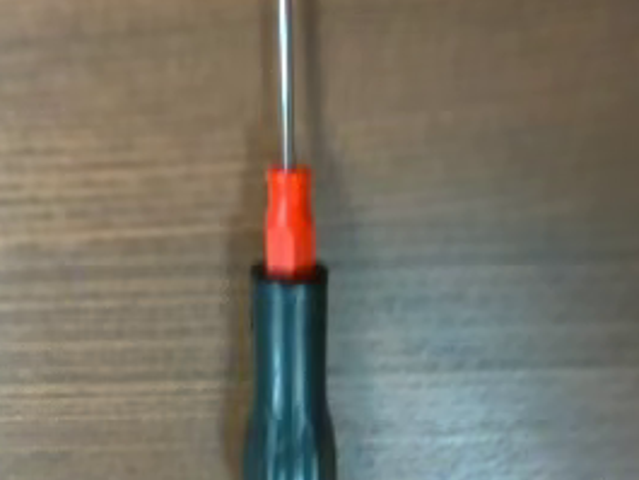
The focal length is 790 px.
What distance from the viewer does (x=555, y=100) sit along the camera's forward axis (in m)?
0.19

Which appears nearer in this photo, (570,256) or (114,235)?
(114,235)

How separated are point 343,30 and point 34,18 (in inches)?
2.63

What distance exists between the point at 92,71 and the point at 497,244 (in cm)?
10.4

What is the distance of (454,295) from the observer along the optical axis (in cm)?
19.9

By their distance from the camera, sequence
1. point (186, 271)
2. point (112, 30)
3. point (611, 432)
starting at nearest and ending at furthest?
point (112, 30) < point (186, 271) < point (611, 432)

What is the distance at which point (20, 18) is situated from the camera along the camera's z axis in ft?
0.52

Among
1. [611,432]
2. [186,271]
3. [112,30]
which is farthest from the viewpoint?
[611,432]

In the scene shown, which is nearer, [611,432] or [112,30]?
[112,30]

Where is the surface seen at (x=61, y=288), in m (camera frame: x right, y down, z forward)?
(-0.062, 0.012, 0.182)

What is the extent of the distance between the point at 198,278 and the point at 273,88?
4.9 cm

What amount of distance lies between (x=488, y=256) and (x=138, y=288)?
8.5cm

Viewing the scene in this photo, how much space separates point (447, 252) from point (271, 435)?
6.1cm

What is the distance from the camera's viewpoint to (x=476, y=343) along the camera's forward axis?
0.20 meters

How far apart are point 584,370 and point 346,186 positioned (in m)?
0.08

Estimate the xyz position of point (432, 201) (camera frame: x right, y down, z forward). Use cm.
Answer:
(2.6, -0.9, 19.0)

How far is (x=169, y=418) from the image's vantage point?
0.651 feet

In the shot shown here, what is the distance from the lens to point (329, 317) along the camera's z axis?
19.6 cm

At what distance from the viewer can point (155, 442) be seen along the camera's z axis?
200 mm

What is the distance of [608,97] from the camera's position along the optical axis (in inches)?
7.42

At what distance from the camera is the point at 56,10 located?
0.16m

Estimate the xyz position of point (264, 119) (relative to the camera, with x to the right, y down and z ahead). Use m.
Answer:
(-0.013, -0.027, 0.176)

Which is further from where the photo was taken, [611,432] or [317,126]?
[611,432]
